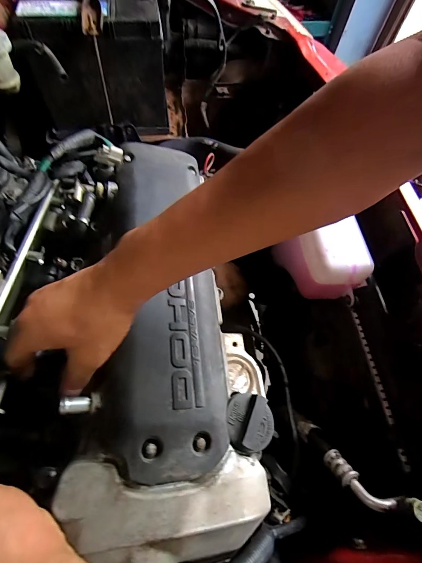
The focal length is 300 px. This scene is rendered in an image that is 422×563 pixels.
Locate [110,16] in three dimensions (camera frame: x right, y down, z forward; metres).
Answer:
(-0.160, -0.419, 0.455)

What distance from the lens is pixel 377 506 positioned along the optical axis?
32.1 centimetres

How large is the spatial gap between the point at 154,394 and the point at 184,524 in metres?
0.10

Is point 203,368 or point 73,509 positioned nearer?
point 73,509

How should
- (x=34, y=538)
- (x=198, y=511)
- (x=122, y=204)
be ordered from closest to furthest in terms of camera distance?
(x=34, y=538) → (x=198, y=511) → (x=122, y=204)

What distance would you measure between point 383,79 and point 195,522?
1.109ft

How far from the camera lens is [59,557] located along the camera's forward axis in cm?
18.7

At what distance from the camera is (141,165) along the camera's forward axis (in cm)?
38.0

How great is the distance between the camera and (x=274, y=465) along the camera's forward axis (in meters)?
0.40

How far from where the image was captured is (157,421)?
25.6 cm

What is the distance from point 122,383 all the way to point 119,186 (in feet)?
0.77

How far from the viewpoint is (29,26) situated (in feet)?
1.44

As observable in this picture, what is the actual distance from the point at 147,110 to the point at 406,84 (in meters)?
0.55

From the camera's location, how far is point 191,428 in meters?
0.26

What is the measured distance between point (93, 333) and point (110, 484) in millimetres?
123

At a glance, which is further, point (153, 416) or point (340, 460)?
point (340, 460)

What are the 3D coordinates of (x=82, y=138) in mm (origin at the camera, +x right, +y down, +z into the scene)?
(-175, -194, 393)

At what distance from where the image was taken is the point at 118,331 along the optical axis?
0.764 feet

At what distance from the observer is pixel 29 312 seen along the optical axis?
8.86 inches

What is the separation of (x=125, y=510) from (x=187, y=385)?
0.339 feet

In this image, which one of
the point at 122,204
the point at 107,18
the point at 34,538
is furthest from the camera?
the point at 107,18

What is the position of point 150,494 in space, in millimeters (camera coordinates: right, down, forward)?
(-49, 172, 243)

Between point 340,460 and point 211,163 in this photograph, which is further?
point 211,163
